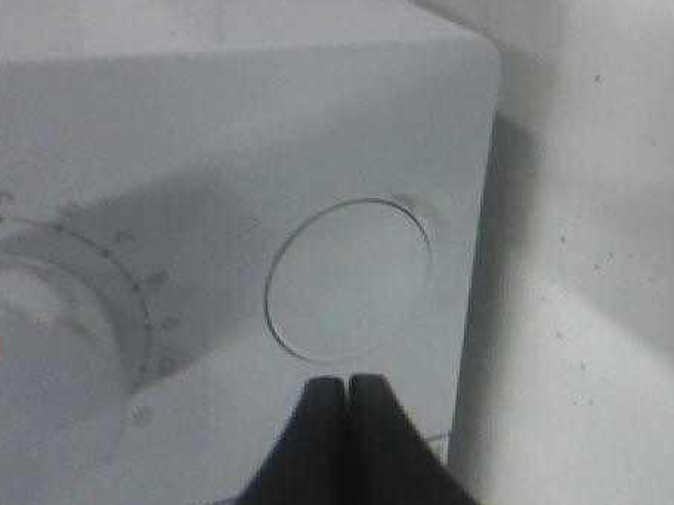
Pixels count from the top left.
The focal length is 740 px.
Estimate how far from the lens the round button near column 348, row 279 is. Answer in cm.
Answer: Approximately 14.2 cm.
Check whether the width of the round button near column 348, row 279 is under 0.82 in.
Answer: no
